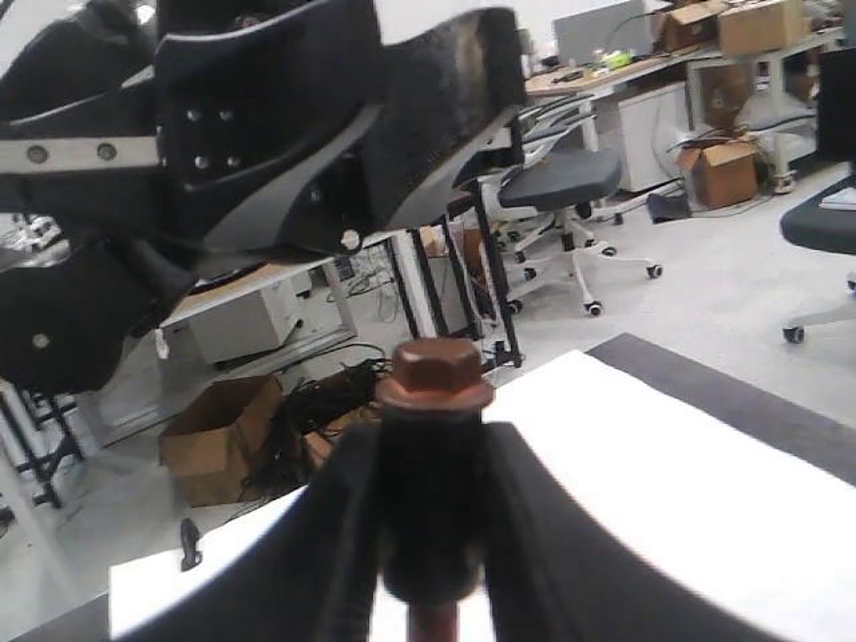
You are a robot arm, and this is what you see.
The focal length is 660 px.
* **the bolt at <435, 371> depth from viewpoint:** 10 centimeters
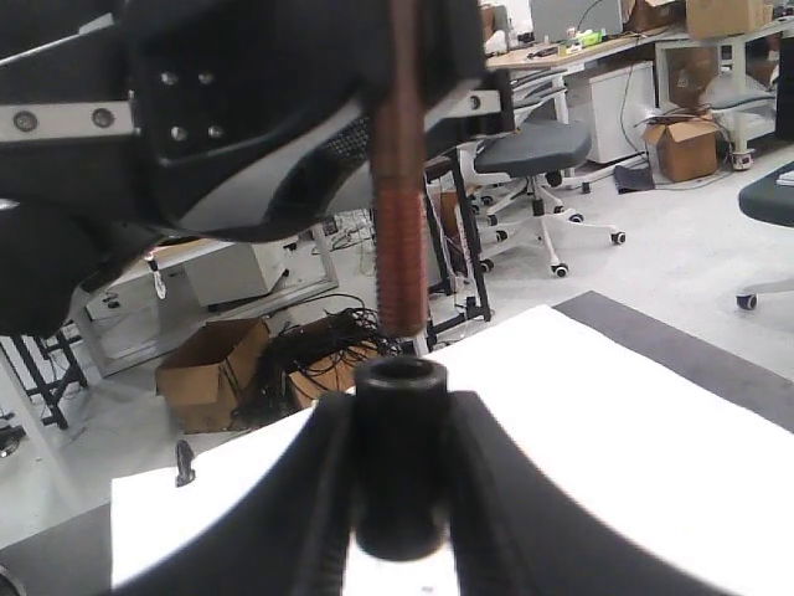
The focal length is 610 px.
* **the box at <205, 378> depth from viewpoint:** 199 centimeters
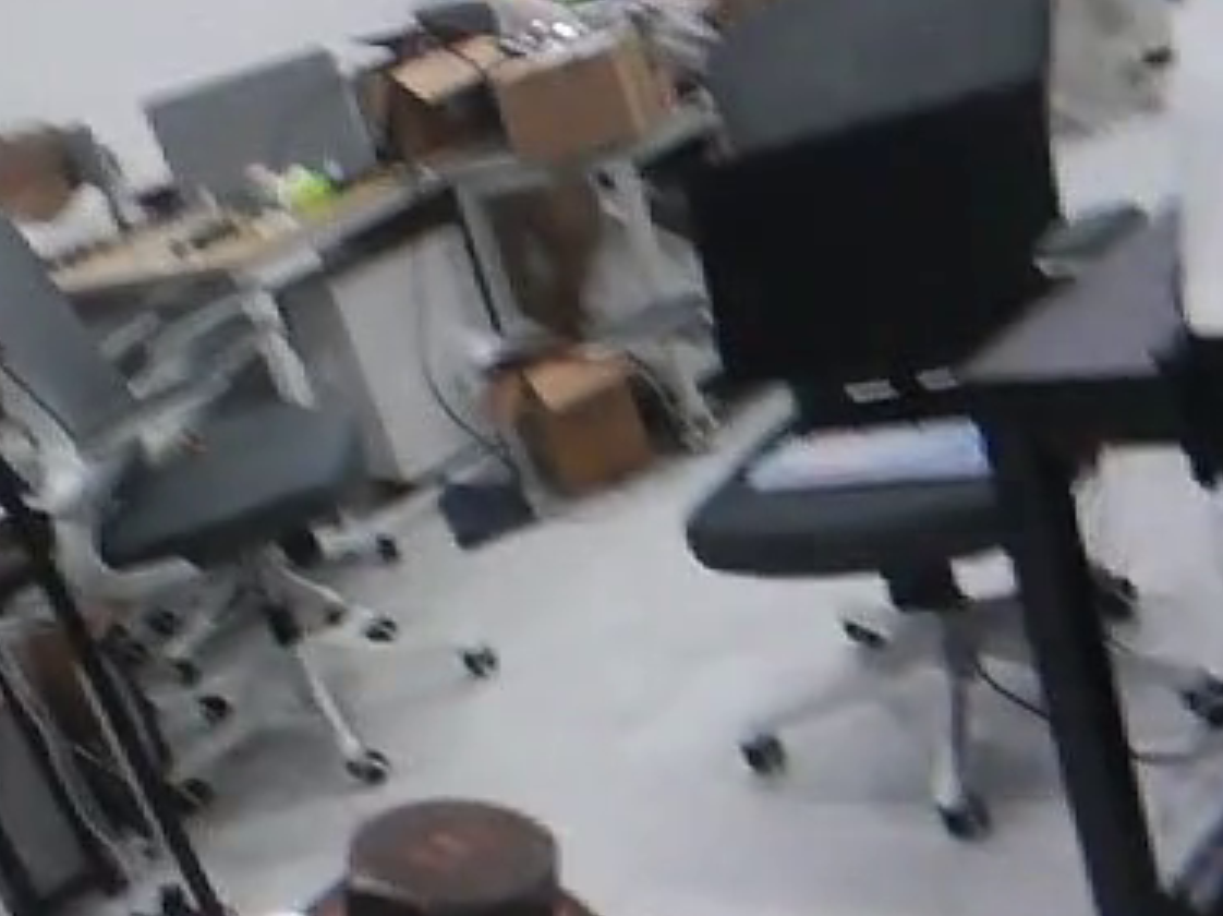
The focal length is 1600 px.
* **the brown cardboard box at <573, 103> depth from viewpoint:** 317 centimeters
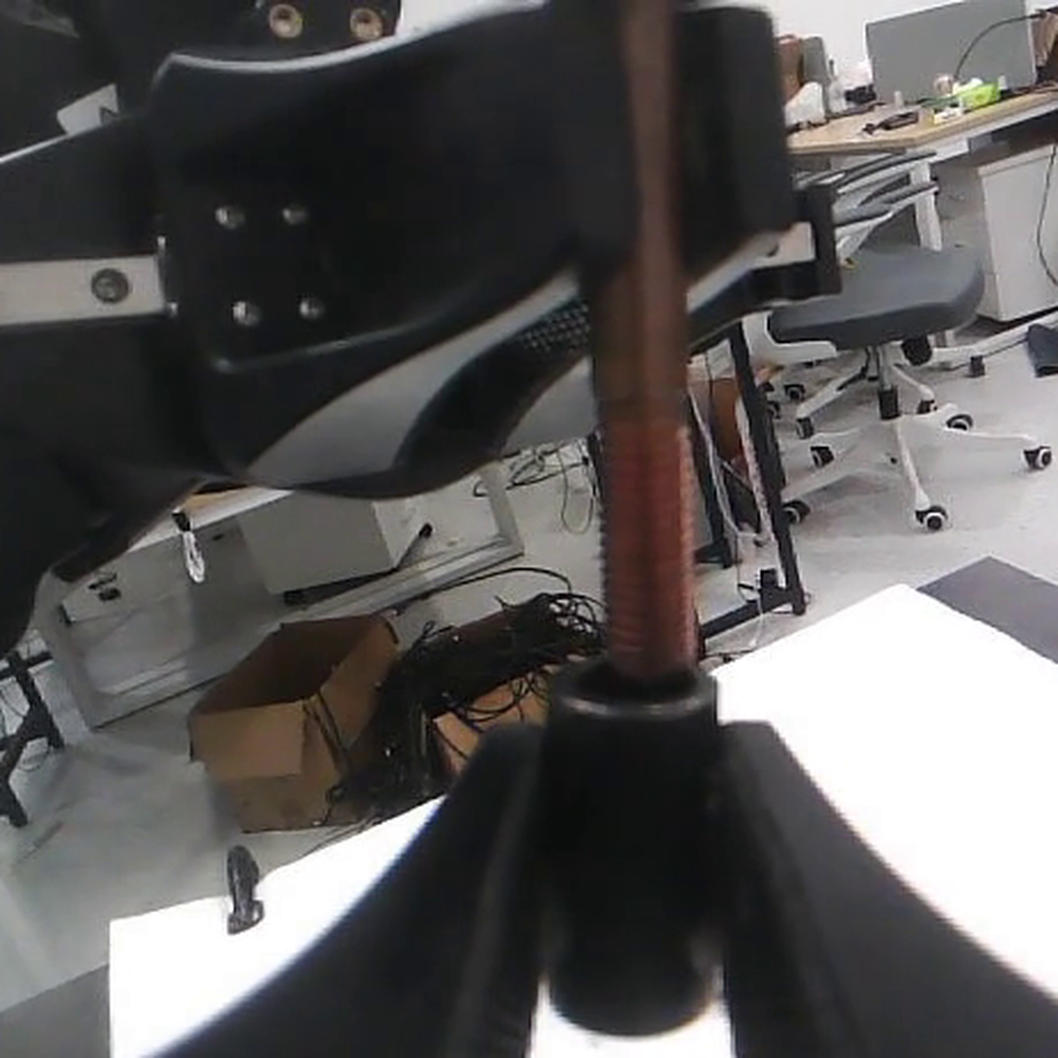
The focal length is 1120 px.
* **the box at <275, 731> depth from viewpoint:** 199 centimeters
